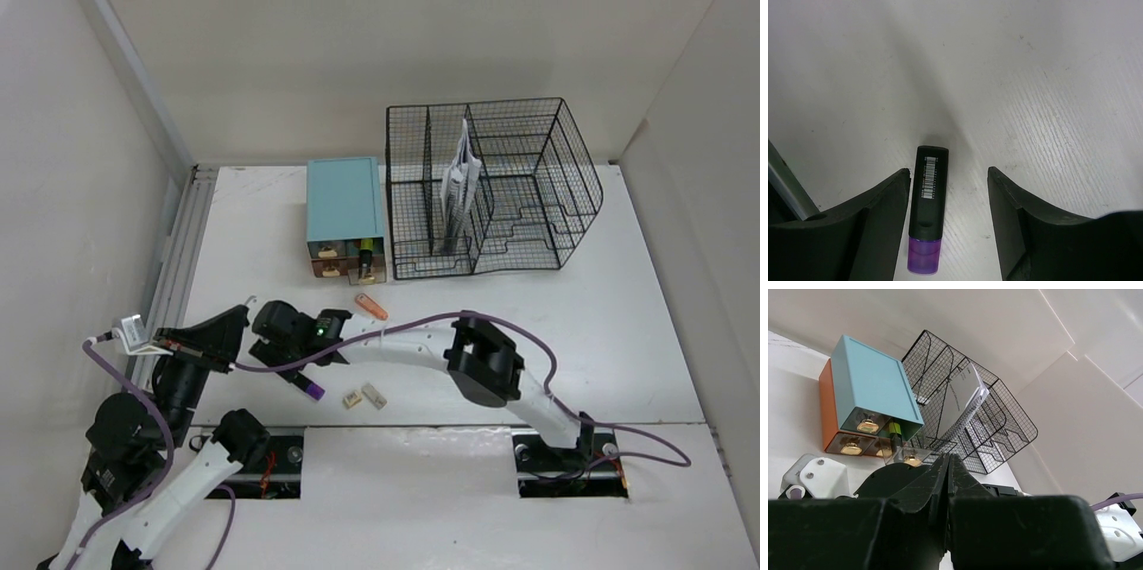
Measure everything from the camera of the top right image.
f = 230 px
Distance from the end of the fingers to the black-and-purple marker at (927,205), please. I need it in mm.
Answer: 43
